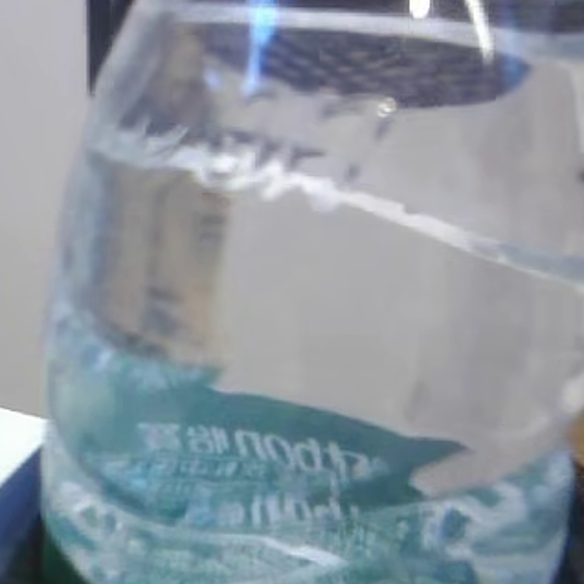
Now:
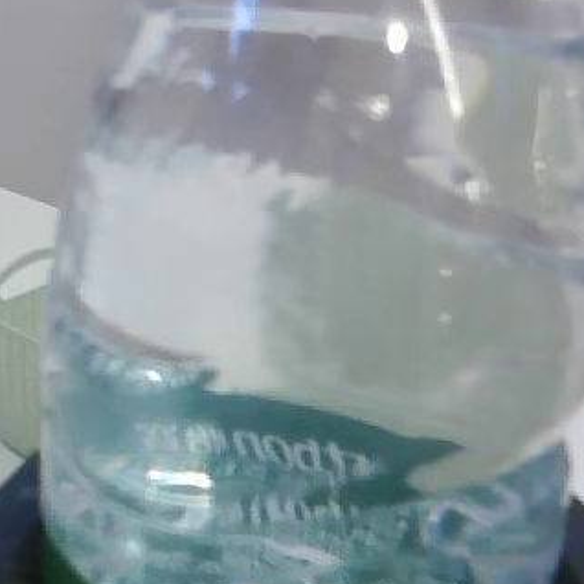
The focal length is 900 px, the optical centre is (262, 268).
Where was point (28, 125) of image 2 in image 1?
out of view
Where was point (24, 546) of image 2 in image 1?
on the gripper
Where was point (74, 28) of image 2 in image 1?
out of view
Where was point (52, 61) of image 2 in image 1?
out of view
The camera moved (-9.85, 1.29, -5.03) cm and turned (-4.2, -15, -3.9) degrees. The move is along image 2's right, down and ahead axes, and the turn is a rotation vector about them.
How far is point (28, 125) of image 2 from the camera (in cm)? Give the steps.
Match in image 1: out of view, so can't triangulate
Depth by eye ≈ 148.4 cm
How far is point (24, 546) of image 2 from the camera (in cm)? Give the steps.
Match in image 1: it moves with the camera, so can't triangulate
Depth by eye ≈ 9.1 cm
